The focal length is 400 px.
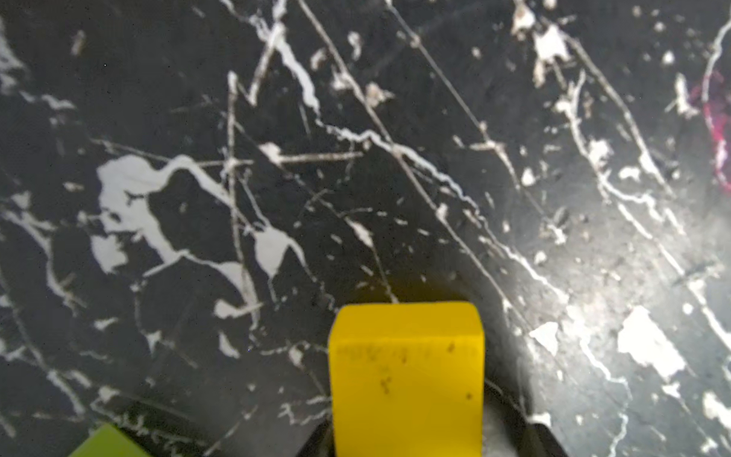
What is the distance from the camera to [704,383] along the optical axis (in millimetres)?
85

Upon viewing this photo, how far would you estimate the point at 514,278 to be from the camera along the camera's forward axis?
8.5 cm

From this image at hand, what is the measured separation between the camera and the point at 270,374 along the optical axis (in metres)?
0.099

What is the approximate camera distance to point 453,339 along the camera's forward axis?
0.075m

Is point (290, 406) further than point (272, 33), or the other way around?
point (290, 406)

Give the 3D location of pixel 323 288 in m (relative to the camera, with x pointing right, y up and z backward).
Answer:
(-0.008, -0.012, -0.092)

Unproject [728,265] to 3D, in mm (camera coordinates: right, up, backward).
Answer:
(81, -8, -77)

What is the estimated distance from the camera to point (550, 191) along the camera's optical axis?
80 mm

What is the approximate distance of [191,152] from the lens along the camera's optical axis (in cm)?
8.9

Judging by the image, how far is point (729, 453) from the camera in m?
0.089

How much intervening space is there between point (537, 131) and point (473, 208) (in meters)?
0.020

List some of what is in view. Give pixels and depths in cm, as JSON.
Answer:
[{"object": "yellow block", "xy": [405, 428], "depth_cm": 8.0}]

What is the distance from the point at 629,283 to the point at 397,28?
71 millimetres

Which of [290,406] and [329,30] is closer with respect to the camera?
[329,30]

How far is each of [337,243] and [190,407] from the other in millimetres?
52

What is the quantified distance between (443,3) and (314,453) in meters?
0.085

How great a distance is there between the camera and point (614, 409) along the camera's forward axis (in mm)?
90
